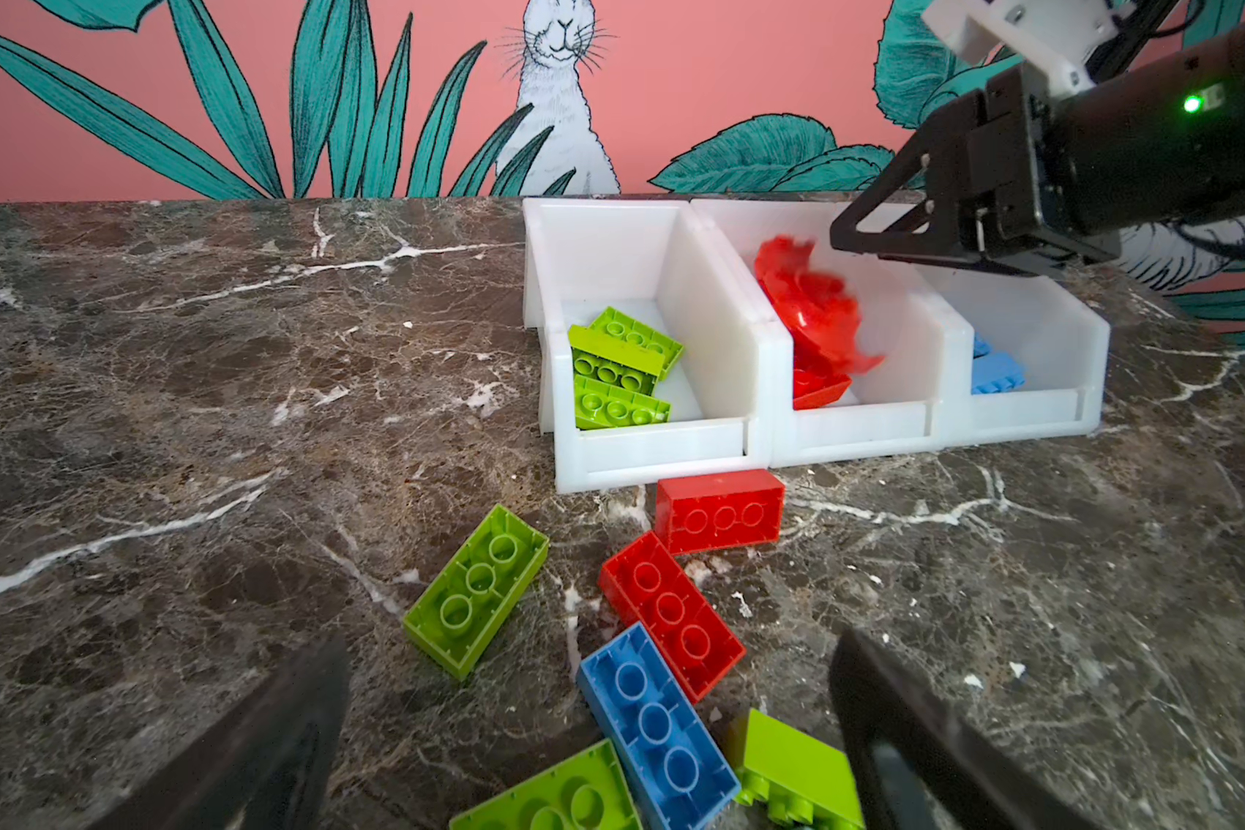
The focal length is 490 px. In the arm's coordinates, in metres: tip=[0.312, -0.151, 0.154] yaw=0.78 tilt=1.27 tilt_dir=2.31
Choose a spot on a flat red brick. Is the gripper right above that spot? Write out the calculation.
Flat red brick: at (820, 391)
Going straight down, the gripper lands at: (533, 790)
Offset right in the image ≈ 0.170 m
Offset up in the image ≈ 0.188 m
Image right, in the arm's axes = (cos(yaw), sin(yaw)) = (cos(0.78), sin(0.78)) = (0.711, 0.703)
Image up, in the arm's axes = (-sin(yaw), cos(yaw)) = (-0.703, 0.711)
Move = offset right × image right + offset up × image up = 0.170 × (0.711, 0.703) + 0.188 × (-0.703, 0.711) = (-0.011, 0.253) m
Target = tip + move = (0.312, -0.151) + (-0.011, 0.253) = (0.301, 0.102) m
Distance to move = √((-0.011)² + 0.253²) = 0.253 m
Lined up (within 0.02 m)? 0.253 ≥ 0.02, so no
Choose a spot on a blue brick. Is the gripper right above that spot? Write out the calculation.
Blue brick: at (655, 719)
Going straight down, the gripper lands at: (533, 790)
Offset right in the image ≈ 0.047 m
Offset up in the image ≈ 0.020 m
Image right, in the arm's axes = (cos(yaw), sin(yaw)) = (cos(0.78), sin(0.78)) = (0.711, 0.703)
Image up, in the arm's axes = (-sin(yaw), cos(yaw)) = (-0.703, 0.711)
Move = offset right × image right + offset up × image up = 0.047 × (0.711, 0.703) + 0.020 × (-0.703, 0.711) = (0.019, 0.047) m
Target = tip + move = (0.312, -0.151) + (0.019, 0.047) = (0.331, -0.104) m
Distance to move = √(0.019² + 0.047²) = 0.051 m
Lined up (within 0.02 m)? 0.051 ≥ 0.02, so no
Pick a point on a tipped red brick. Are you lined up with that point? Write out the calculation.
Tipped red brick: at (721, 510)
Going straight down, the gripper lands at: (533, 790)
Offset right in the image ≈ 0.088 m
Offset up in the image ≈ 0.104 m
Image right, in the arm's axes = (cos(yaw), sin(yaw)) = (cos(0.78), sin(0.78)) = (0.711, 0.703)
Image up, in the arm's axes = (-sin(yaw), cos(yaw)) = (-0.703, 0.711)
Move = offset right × image right + offset up × image up = 0.088 × (0.711, 0.703) + 0.104 × (-0.703, 0.711) = (-0.011, 0.136) m
Target = tip + move = (0.312, -0.151) + (-0.011, 0.136) = (0.301, -0.015) m
Distance to move = √((-0.011)² + 0.136²) = 0.136 m
Lined up (within 0.02 m)? 0.136 ≥ 0.02, so no
